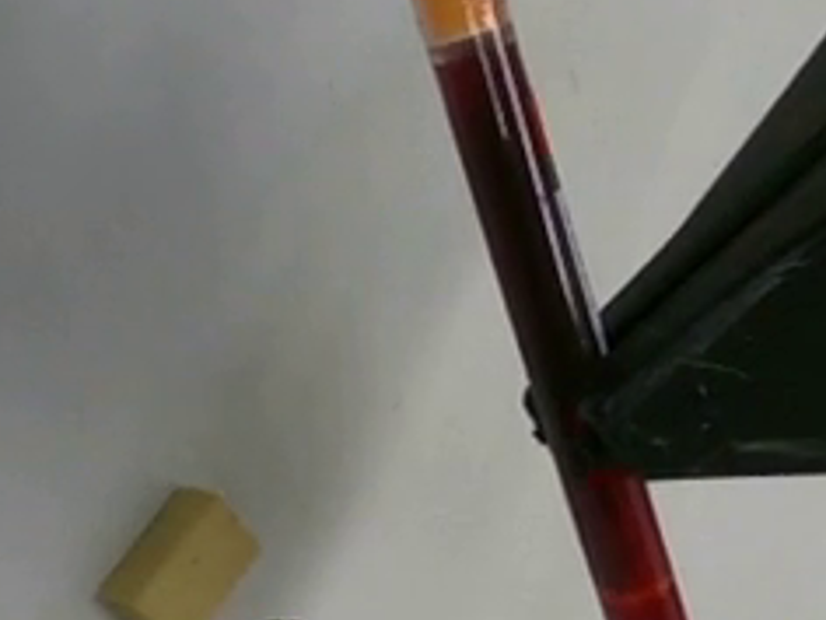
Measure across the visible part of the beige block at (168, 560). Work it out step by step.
Real size ≈ 2.3 cm
Edge pixels: (140, 539), (221, 600)
Size in the image = sqrt((221 - 140)^2 + (600 - 539)^2) = 101 px
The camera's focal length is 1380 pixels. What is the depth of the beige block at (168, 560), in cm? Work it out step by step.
Distance from the camera = focal length * real size / size in the image = 1380 * 2.3 / 101 = 31.4 cm
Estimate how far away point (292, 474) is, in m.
0.346
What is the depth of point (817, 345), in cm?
15.8
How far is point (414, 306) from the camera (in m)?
0.375
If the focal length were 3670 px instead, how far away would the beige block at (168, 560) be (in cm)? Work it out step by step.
Distance from the camera = focal length * real size / size in the image = 3670 * 2.3 / 101 = 83.6 cm
